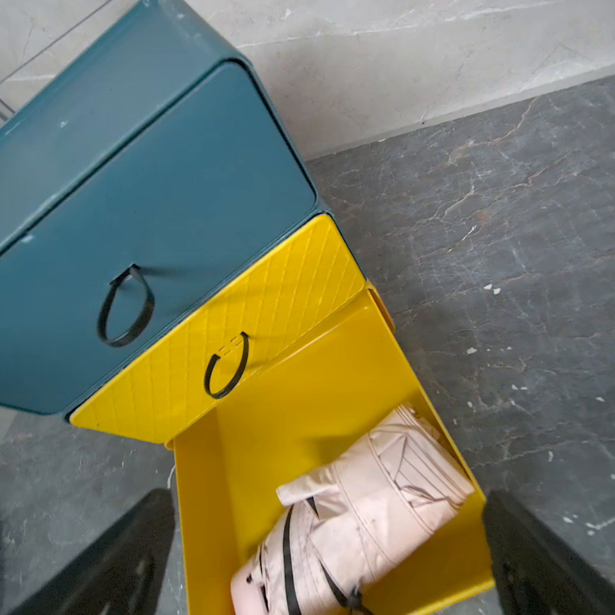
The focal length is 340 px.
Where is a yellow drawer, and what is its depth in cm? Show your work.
Pixel: (305, 278)
Opposite edges: (109, 432), (347, 247)
Size in pixels = √((347 - 109)² + (432 - 247)²) = 301 px
Physical size ≈ 18.1 cm
Distance from the camera = focal length × physical size / size in pixels = 340 × 18.1 / 301 = 20.4 cm
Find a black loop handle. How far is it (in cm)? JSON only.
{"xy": [117, 344], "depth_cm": 13.5}
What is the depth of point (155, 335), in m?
0.184
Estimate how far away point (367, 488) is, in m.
0.202
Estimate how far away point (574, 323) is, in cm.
24.3
